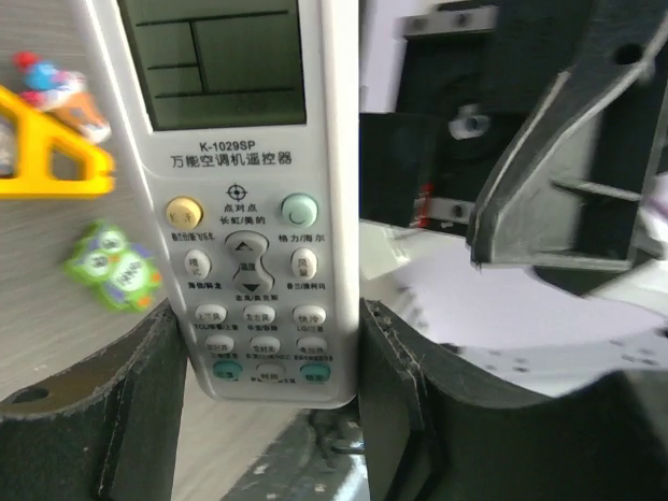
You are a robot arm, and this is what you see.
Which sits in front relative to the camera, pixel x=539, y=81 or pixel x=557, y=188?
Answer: pixel x=557, y=188
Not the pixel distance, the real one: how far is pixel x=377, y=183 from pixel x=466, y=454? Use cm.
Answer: 15.6
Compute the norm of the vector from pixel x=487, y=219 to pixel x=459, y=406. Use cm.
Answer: 5.4
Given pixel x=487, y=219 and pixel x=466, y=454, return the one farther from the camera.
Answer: pixel x=487, y=219
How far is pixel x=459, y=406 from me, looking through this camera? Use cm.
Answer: 6.7
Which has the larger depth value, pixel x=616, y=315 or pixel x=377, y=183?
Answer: pixel x=616, y=315
